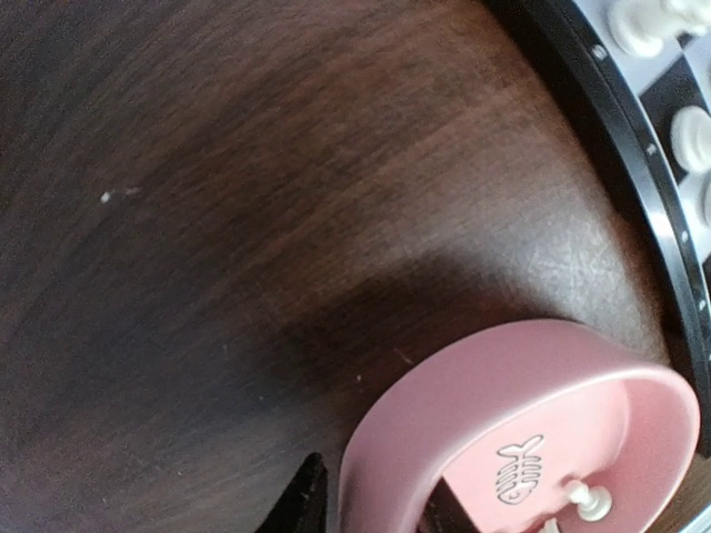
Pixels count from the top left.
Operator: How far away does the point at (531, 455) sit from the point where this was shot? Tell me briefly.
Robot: Depth: 0.109 metres.
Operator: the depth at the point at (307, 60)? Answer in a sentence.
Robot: It's roughly 0.083 metres from the lens.
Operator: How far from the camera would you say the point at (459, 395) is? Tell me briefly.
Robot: About 0.084 metres from the camera.
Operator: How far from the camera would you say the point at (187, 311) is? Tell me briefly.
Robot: Roughly 0.098 metres from the viewpoint.
